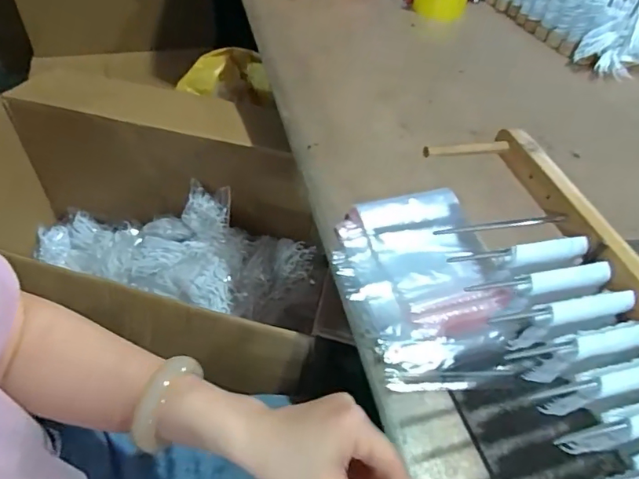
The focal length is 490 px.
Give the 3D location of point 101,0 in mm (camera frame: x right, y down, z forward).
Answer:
(-681, -745, 1490)

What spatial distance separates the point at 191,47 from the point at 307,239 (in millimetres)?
991

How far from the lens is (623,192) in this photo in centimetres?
70.1

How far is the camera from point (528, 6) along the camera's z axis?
0.911m

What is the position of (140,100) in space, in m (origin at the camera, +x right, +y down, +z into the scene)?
(-0.336, -0.260, 0.901)

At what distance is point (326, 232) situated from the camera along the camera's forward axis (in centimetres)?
56.8

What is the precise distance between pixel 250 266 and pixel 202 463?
41.7 cm

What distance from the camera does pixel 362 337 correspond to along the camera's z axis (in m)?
0.480

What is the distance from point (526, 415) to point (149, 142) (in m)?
0.698

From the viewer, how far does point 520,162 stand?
48.5 cm

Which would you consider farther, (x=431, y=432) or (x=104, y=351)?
(x=431, y=432)

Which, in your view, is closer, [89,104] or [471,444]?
[471,444]

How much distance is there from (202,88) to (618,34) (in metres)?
0.740

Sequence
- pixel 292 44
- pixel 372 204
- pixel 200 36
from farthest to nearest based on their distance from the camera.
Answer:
1. pixel 200 36
2. pixel 292 44
3. pixel 372 204

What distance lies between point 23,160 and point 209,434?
0.874 meters

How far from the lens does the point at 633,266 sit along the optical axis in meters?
0.399

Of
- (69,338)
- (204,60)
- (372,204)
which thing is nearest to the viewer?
(69,338)

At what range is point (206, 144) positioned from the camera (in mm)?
815

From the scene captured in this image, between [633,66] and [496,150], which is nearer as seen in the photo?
[496,150]

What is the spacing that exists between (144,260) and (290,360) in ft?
1.340

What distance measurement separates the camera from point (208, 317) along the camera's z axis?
1.959 feet

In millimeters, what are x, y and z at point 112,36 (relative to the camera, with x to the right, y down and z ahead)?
(-685, -671, 1585)

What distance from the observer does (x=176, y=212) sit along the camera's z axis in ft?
3.084
